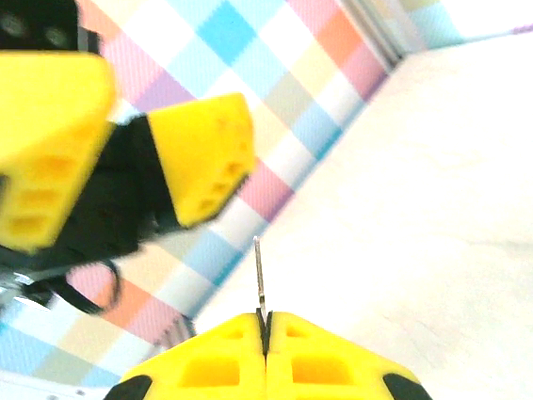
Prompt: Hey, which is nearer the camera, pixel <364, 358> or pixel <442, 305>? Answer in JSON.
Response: {"estimate": "pixel <364, 358>"}

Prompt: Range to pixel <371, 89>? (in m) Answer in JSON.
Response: {"estimate_m": 0.844}

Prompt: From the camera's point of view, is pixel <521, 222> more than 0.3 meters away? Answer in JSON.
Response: {"estimate": true}

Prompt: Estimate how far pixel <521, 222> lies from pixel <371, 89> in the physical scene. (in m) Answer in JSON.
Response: {"estimate_m": 0.536}

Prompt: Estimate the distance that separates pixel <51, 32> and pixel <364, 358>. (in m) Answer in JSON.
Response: {"estimate_m": 0.184}

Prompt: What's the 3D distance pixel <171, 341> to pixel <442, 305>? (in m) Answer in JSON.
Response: {"estimate_m": 0.525}

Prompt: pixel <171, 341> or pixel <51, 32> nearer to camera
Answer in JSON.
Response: {"estimate": "pixel <51, 32>"}

